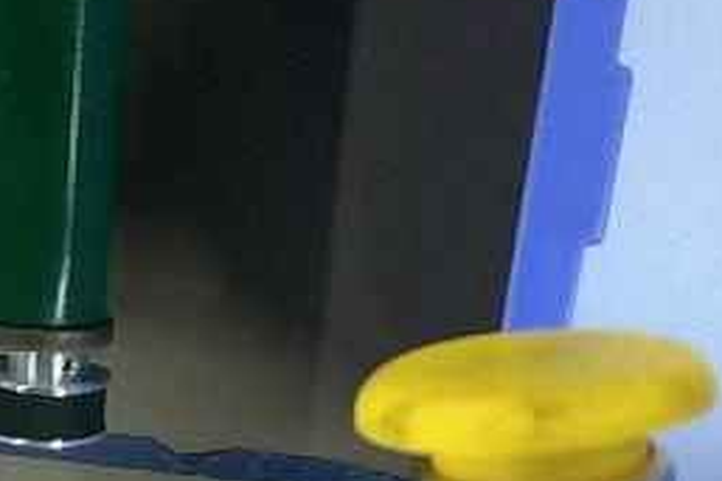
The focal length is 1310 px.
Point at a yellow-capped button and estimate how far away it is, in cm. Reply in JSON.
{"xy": [526, 417], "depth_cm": 14.0}
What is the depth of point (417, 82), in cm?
34.8
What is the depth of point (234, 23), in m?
0.34
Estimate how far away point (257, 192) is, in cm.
35.4
